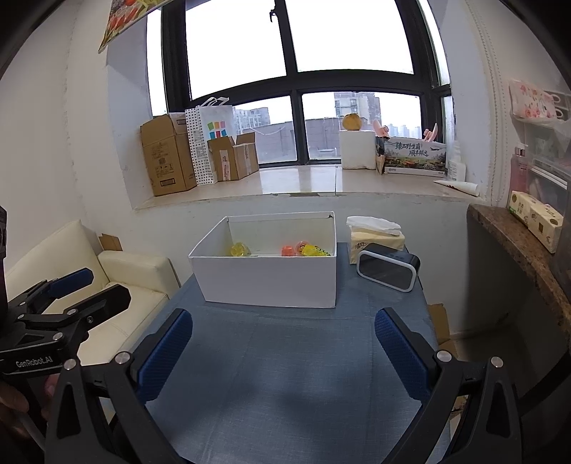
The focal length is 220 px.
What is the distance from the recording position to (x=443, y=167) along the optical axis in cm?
72.3

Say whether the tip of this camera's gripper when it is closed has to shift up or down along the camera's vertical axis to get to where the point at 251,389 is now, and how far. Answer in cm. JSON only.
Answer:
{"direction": "down", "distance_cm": 17.5}

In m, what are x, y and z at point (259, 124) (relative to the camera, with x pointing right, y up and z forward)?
(-0.124, 0.686, 1.097)

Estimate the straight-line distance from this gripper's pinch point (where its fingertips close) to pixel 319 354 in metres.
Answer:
0.241

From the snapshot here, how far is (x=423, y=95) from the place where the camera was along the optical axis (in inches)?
29.32

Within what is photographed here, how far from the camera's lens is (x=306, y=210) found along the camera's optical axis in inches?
26.55

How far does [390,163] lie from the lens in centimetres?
78.9

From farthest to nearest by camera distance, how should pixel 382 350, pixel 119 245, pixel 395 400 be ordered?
pixel 119 245 > pixel 382 350 > pixel 395 400

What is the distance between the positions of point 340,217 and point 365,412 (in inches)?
21.41

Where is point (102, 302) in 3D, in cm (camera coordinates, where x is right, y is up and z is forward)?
(-11.4, -3.6, 10.2)

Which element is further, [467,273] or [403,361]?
[467,273]

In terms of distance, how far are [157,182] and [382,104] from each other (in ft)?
4.024

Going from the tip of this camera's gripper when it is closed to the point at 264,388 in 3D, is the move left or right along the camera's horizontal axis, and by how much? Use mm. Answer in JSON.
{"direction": "left", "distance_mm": 27}

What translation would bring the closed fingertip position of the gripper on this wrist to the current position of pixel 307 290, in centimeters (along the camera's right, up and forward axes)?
(4.6, -4.3, 26.0)

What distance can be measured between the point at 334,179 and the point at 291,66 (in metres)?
0.710

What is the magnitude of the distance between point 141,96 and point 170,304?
1.053 meters

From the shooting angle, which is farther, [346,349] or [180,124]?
[180,124]

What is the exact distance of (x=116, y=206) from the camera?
0.883 m

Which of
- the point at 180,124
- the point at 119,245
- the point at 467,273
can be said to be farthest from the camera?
the point at 119,245

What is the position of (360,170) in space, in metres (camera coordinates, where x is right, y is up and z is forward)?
(0.342, 0.331, 0.875)

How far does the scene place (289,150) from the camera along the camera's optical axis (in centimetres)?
113.7

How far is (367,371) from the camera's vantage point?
275 mm

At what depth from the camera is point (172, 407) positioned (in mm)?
241

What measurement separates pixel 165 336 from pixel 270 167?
117.2cm

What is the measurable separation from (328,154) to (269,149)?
33.4 centimetres

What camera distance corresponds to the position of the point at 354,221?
1.564 ft

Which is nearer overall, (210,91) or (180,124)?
(180,124)
